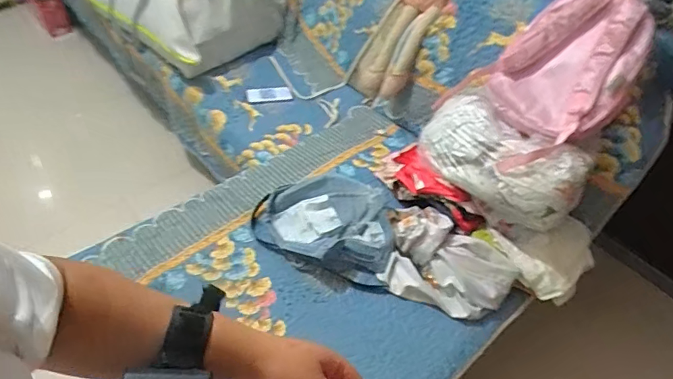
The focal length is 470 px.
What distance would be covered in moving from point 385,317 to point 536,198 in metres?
0.462

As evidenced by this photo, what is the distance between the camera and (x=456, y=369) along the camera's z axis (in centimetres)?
112.7

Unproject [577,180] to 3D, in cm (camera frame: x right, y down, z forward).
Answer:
(55.9, -2.0, 111.2)

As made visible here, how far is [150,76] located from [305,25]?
2.185ft

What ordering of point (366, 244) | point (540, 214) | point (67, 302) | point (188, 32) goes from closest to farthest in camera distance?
point (67, 302) < point (540, 214) < point (366, 244) < point (188, 32)

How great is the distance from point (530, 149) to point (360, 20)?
31.41 inches

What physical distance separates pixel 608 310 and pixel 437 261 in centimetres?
62.4

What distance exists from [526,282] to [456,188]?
29.1 cm

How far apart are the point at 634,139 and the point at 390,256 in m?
0.663

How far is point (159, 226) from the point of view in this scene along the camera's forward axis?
1.337m

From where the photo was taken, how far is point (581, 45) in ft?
3.711

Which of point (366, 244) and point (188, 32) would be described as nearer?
point (366, 244)

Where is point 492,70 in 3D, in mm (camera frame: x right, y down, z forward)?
(401, -306, 1228)

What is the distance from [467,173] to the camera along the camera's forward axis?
1.240 metres

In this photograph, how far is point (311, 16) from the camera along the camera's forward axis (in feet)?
5.748

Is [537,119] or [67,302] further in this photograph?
[537,119]

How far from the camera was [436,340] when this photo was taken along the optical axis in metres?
1.159

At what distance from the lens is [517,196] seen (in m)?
1.143

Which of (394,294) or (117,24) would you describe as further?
(117,24)

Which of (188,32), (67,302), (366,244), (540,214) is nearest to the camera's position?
(67,302)

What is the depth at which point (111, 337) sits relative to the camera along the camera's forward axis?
425 mm

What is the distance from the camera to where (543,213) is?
1144 mm

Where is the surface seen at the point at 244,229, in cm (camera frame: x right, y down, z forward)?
(-25.9, 11.2, 132.4)
